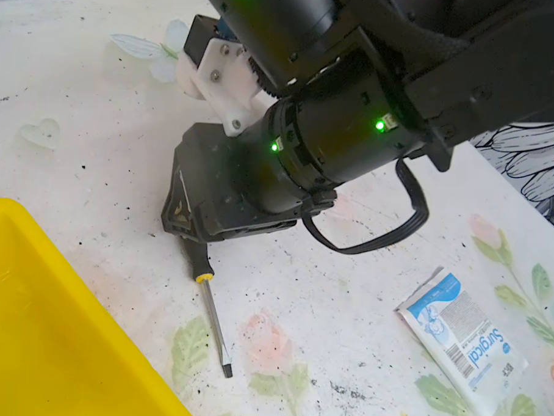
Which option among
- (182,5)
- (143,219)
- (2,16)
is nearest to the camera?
(143,219)

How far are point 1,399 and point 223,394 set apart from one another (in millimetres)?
146

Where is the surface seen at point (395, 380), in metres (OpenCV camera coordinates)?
(0.098, 0.139, 0.357)

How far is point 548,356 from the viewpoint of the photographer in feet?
1.49

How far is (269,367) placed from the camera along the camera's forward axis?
314mm

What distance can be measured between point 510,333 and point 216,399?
0.32 m

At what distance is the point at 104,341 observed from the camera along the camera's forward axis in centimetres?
20.3

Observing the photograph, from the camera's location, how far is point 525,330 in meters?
0.46

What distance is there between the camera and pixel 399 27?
175 millimetres

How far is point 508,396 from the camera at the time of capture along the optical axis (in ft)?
1.32

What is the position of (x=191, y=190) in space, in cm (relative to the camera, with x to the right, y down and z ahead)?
(-5.8, -1.0, 26.5)

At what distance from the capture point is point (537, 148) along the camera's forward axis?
0.65 metres

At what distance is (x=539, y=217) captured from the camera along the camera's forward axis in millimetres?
592

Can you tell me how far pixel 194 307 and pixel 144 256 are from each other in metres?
0.06

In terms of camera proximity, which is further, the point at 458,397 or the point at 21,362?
the point at 458,397

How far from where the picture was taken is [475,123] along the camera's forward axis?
0.18 meters

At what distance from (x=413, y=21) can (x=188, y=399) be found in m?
0.24

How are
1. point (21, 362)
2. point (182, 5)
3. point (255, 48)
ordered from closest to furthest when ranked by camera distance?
point (255, 48) < point (21, 362) < point (182, 5)

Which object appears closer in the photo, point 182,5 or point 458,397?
point 458,397

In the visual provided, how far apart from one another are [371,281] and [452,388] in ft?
0.36

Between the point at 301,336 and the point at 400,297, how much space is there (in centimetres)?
12.3

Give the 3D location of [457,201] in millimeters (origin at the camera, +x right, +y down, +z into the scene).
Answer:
(213, -3, 541)

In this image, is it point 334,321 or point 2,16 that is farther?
point 2,16
